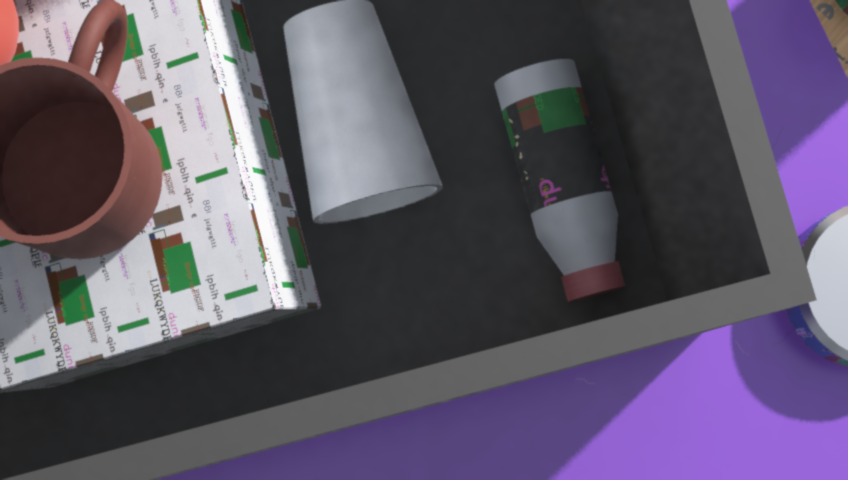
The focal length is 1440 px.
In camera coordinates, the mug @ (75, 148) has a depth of 66.2 cm.
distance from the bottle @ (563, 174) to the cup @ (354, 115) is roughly 10.9 cm
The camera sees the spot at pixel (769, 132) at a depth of 76.5 cm.
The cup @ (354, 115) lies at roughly 69.9 cm from the camera.
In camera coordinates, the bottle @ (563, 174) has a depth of 71.6 cm.
